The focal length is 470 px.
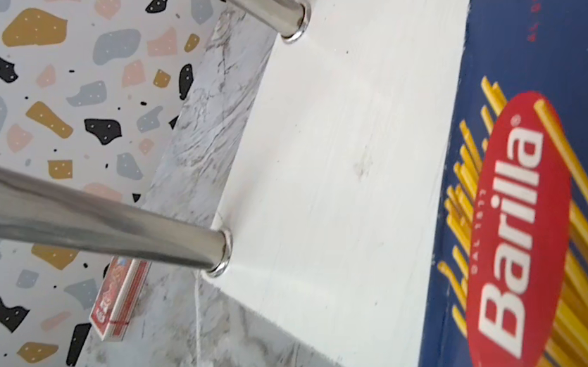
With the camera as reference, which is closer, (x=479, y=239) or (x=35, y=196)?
(x=479, y=239)

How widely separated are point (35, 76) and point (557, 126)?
1.991 feet

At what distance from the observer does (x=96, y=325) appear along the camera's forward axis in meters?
0.571

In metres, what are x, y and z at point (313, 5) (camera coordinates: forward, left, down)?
(0.329, -0.016, -0.117)

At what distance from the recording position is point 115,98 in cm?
64.9

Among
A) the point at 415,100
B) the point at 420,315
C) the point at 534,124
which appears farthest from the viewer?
the point at 415,100

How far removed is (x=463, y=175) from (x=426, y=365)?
0.059 metres

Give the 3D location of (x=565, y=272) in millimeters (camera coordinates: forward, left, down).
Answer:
(119, -74, 23)

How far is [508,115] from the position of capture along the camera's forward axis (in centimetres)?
14.3

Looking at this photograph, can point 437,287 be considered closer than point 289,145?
Yes

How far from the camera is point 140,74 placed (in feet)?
2.149

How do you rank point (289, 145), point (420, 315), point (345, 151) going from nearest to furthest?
point (420, 315), point (345, 151), point (289, 145)

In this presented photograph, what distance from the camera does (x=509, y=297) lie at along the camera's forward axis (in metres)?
0.129

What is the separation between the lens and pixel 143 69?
0.656 meters

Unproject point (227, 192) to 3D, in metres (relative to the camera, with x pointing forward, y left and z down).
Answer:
(0.344, 0.042, 0.005)

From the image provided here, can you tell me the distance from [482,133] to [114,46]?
57.5 centimetres

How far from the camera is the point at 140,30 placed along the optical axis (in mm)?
641

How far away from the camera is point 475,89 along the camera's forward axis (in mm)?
157

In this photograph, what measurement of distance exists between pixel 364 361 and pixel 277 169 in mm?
130

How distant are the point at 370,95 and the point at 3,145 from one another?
19.89 inches

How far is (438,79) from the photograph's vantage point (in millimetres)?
222

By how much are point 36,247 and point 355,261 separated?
53.5 cm

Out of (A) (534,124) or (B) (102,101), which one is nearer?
(A) (534,124)
